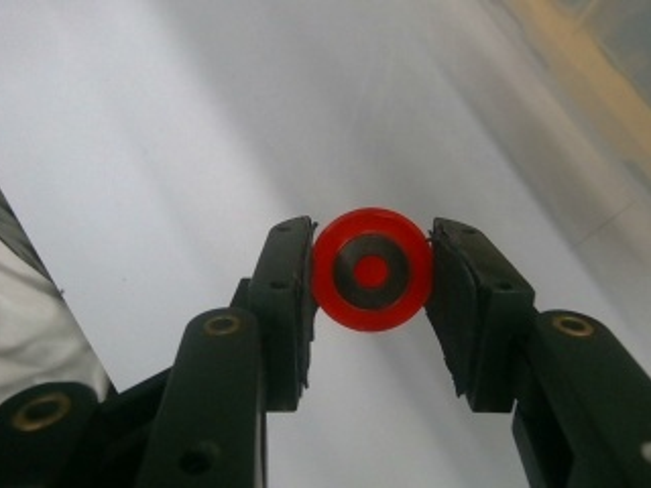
Measured from the camera, is the small red disc seen at x=373, y=269 farther than the spot at pixel x=119, y=192?
no
Can you tell if the spot at pixel x=29, y=116 is more than 10 cm away from the camera?
yes
Judge whether the spot at pixel x=588, y=55 lies more than 10 cm away from the camera.
yes
What depth would a depth sensor at the camera report for the spot at pixel x=1, y=308?
31.5 cm
The spot at pixel x=17, y=314 vs the spot at pixel x=308, y=417, which is nearer the lens?
the spot at pixel x=308, y=417
